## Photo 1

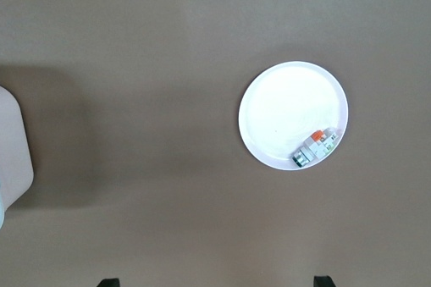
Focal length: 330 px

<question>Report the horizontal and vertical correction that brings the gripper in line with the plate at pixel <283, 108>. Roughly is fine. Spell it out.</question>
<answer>right: nine centimetres; up: eleven centimetres</answer>
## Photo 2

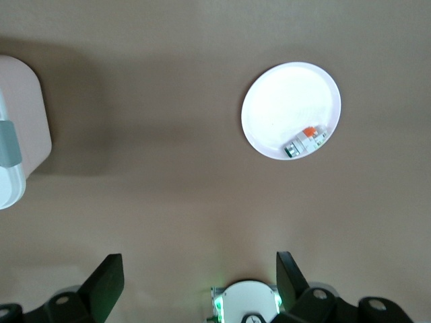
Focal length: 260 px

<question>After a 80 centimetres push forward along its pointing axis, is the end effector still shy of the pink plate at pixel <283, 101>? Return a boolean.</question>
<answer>false</answer>
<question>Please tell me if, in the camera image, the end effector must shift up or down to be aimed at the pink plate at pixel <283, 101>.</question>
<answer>up</answer>
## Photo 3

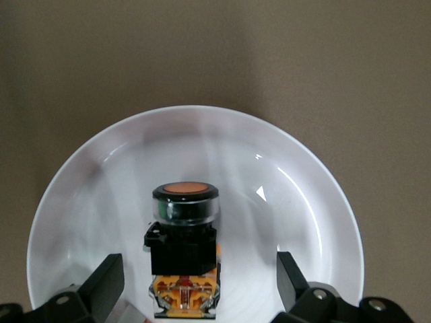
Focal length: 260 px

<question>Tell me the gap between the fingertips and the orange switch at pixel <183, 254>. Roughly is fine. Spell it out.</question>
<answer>four centimetres</answer>
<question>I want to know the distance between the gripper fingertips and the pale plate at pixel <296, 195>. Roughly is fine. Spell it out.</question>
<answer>seven centimetres</answer>
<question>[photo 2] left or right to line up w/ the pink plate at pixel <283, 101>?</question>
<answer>right</answer>
